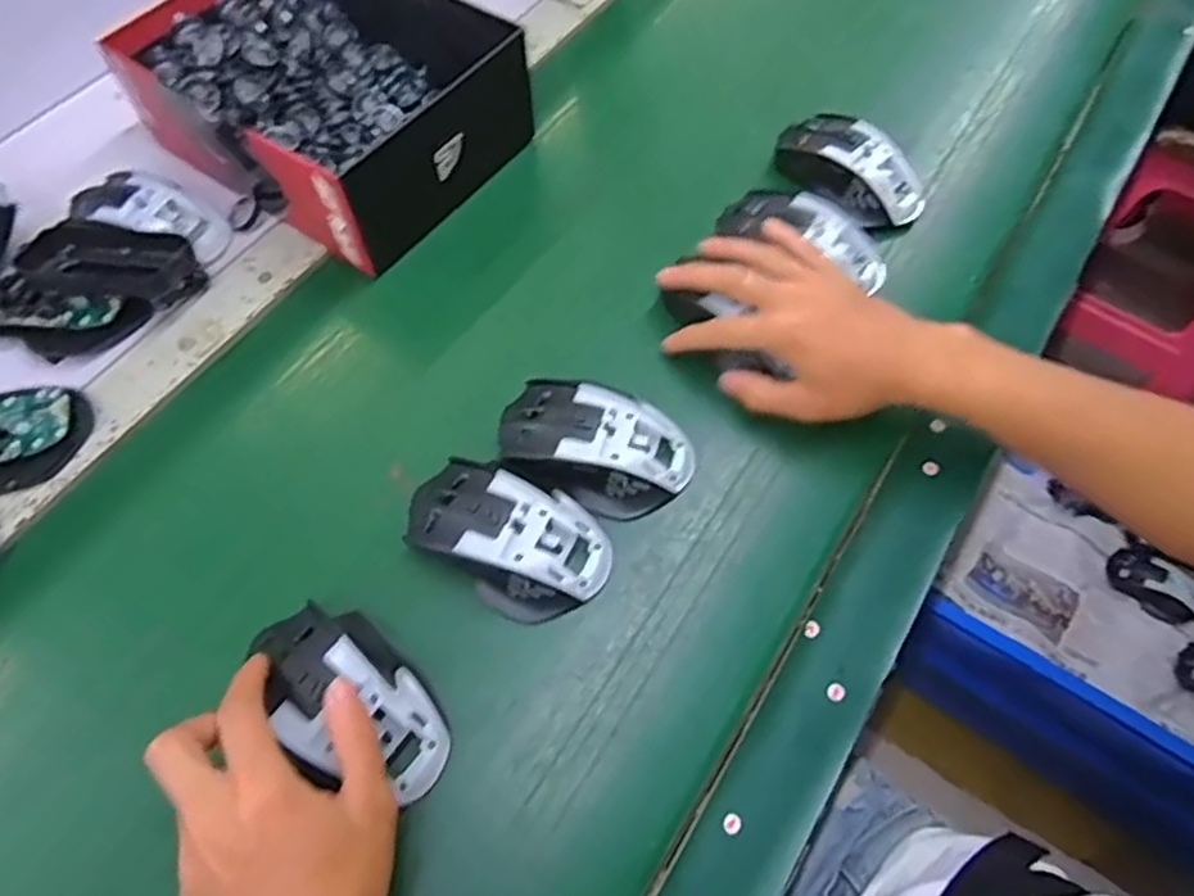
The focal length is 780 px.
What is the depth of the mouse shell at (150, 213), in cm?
54.6
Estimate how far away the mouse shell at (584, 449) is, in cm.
46.1
